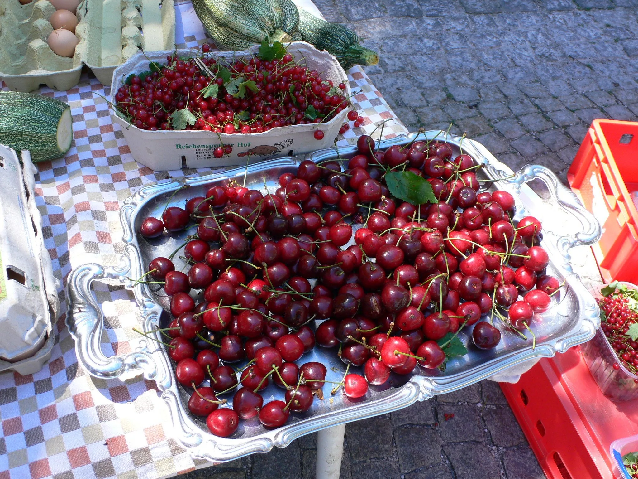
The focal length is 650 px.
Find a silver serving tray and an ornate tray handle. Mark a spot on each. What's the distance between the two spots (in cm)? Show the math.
Silver serving tray: at (338, 406), depth ≈ 53.6 cm
Ornate tray handle: at (94, 324), depth ≈ 55.0 cm
Offset across the image ≈ 21.6 cm
Depth offset = 55.0 - 53.6 = 1.4 cm
Straight-line distance = √(offset across the image² + depth offset²) = √(21.6² + 1.4²) = 21.6 cm
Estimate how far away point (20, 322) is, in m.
0.517
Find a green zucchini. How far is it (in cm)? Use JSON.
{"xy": [335, 41], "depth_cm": 83.8}
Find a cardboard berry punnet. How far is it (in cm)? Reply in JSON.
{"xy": [240, 143], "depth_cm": 68.5}
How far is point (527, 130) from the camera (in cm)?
114.3
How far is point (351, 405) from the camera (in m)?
0.531
